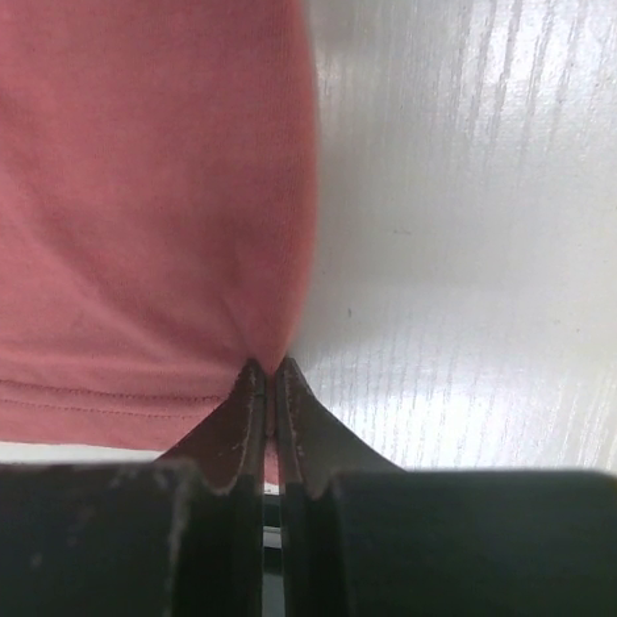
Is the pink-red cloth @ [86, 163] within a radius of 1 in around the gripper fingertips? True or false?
false
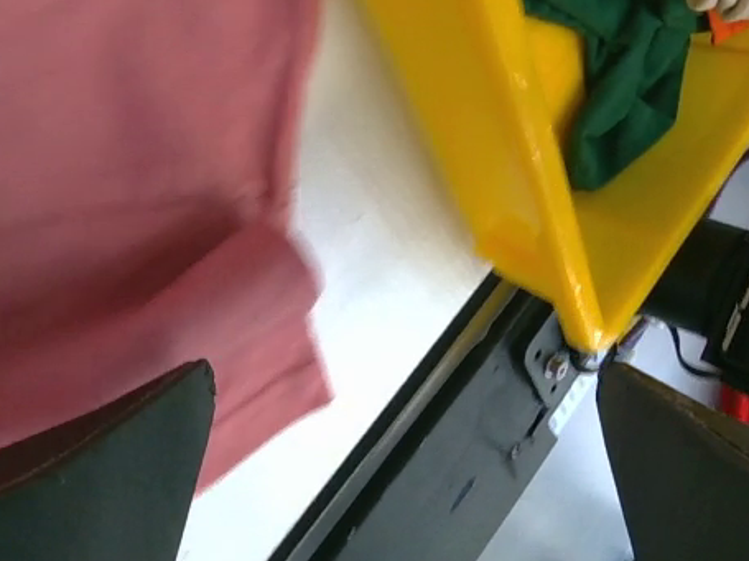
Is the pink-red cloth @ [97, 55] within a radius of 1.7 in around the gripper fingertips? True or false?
false
